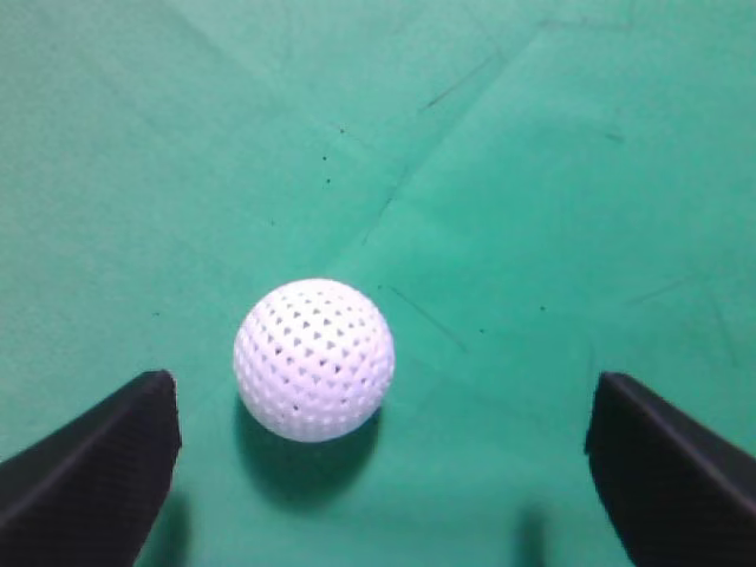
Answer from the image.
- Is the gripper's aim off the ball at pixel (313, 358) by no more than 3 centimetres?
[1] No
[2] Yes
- [2] Yes
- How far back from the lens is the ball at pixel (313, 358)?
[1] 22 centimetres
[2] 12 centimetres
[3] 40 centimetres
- [2] 12 centimetres
